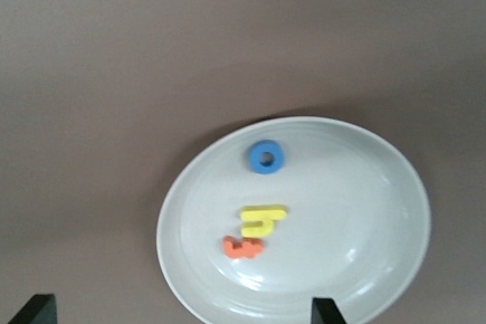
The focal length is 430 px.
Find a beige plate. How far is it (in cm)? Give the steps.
Location: (365, 255)
Opposite edges: (162, 268), (425, 189)
Size in pixels = √((425 − 162)² + (268 − 189)²) = 275 px
True size ≈ 19.8 cm
Distance = focal length × true size / size in pixels = 430 × 19.8 / 275 = 31.0 cm
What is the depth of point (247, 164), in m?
0.31
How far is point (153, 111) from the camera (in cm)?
30.2
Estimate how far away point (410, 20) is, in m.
0.28
